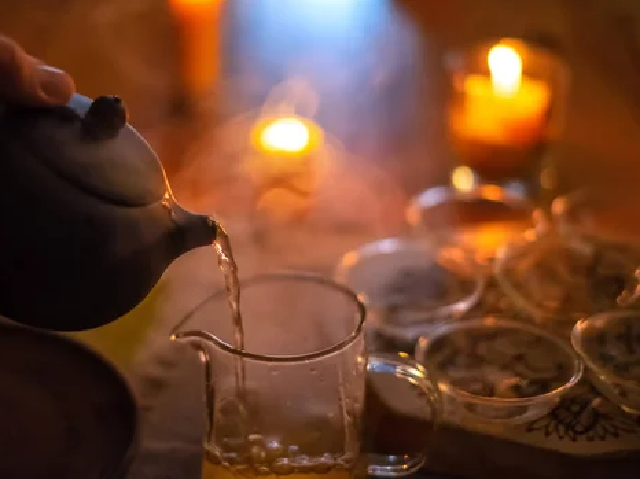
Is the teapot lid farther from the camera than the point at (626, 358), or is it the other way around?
the point at (626, 358)
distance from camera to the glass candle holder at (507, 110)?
~33.5in
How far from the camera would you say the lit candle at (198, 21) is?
~37.9in
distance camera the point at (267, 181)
~33.4in
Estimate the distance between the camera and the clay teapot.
~20.9in
